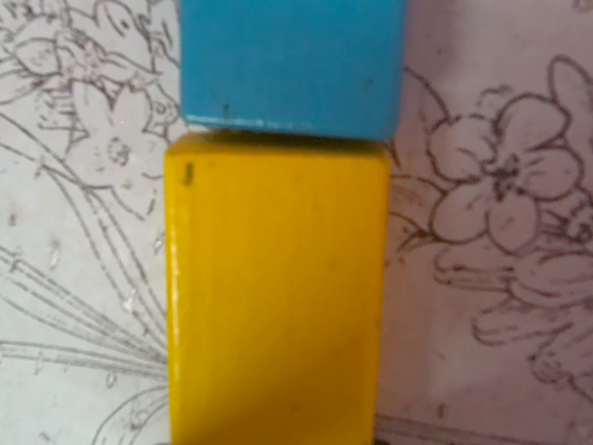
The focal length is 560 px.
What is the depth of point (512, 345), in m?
0.09
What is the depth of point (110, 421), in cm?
11.0
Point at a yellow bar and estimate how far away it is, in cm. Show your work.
Position in the image: (273, 207)
Edges: (171, 401), (374, 401)
Size in the image = 374 - 171 = 203 px
Real size ~ 2.9 cm
Depth = focal length * real size / size in the image = 560 * 2.9 / 203 = 8.0 cm
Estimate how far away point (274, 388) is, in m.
0.08
